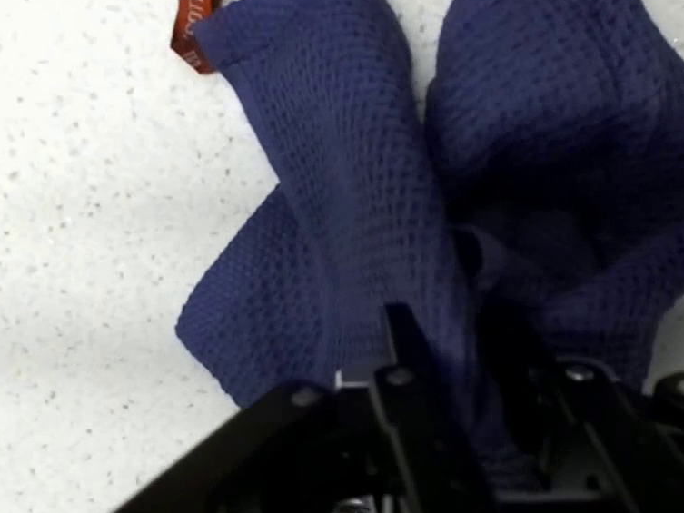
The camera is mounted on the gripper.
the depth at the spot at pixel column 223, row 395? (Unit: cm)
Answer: 27.2 cm
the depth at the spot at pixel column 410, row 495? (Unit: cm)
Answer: 8.8 cm
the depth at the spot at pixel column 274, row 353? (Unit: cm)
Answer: 20.6 cm
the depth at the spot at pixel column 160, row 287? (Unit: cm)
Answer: 25.9 cm
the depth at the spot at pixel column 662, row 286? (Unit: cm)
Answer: 18.1 cm
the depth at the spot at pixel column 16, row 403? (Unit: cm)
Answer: 27.8 cm
